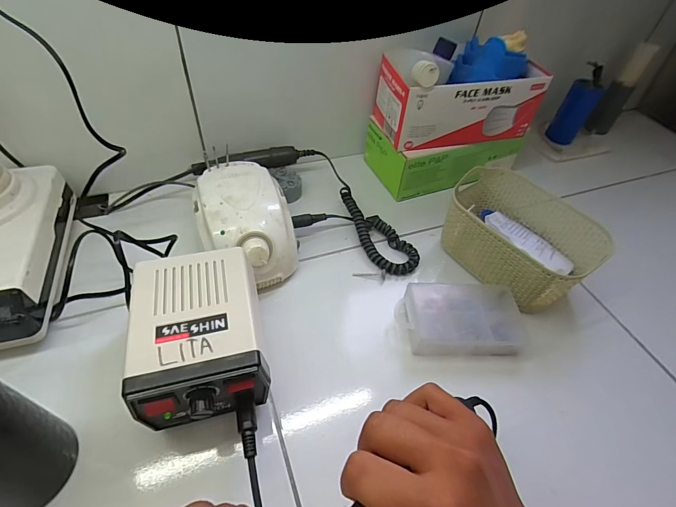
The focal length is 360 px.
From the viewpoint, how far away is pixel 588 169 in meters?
0.77

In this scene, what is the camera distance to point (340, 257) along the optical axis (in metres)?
0.46

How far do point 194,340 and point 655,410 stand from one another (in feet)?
1.62

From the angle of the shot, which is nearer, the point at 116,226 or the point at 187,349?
the point at 187,349

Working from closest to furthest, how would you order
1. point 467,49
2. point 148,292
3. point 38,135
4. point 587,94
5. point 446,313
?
point 148,292 < point 446,313 < point 38,135 < point 467,49 < point 587,94

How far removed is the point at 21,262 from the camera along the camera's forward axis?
1.100 ft

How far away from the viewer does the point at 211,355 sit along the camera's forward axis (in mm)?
272

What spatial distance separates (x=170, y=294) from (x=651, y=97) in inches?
39.74

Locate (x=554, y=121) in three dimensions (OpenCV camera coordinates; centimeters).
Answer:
(39.2, -23.9, 65.7)

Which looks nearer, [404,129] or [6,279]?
[6,279]

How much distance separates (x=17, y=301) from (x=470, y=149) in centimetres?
53.9

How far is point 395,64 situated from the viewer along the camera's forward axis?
0.45 meters

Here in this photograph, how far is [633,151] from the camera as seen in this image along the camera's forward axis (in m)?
0.68

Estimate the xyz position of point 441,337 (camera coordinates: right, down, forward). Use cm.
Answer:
(10.5, 8.5, 37.0)

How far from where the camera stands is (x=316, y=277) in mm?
433

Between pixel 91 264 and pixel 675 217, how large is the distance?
97.1 centimetres

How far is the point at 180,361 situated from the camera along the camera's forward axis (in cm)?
26.7

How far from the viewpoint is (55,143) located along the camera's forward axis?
0.43m

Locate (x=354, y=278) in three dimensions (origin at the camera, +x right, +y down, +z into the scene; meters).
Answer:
(0.020, 0.030, 0.438)

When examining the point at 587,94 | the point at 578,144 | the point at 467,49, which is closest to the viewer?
the point at 467,49

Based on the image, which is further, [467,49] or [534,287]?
[467,49]

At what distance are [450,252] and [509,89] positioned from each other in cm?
21.2

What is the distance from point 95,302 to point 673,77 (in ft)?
3.52
